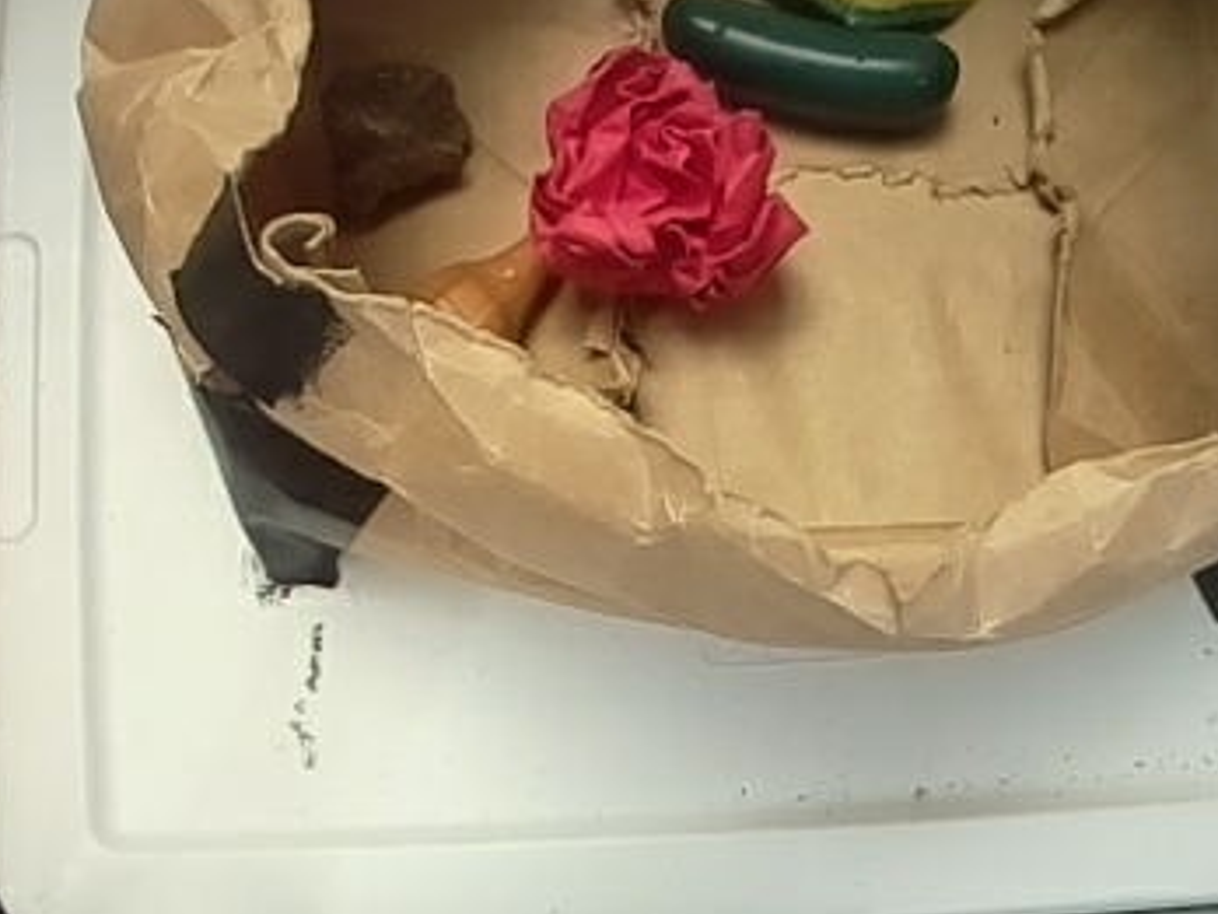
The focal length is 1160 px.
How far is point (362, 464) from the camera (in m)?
0.190
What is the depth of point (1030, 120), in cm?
29.3
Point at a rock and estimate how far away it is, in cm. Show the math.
Position in the image: (397, 134)
Opposite edges: (329, 152), (472, 134)
Span in pixels = sqrt((472 - 329)^2 + (152 - 134)^2) = 144 px
Actual span ≈ 3.7 cm
Depth = focal length * actual span / span in pixels = 1160 * 3.7 / 144 = 29.8 cm
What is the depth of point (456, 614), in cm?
29.3
